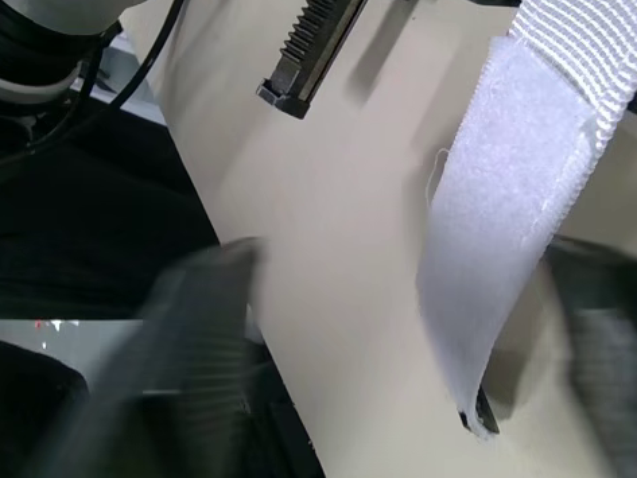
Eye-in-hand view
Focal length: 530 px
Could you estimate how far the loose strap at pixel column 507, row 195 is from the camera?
Around 80 mm.
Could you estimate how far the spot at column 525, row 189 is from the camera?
Around 77 mm.
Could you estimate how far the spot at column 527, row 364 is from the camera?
Around 129 mm.
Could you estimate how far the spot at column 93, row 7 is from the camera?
Around 202 mm.
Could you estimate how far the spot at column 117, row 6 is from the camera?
Around 202 mm.
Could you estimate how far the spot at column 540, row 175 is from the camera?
Around 75 mm.
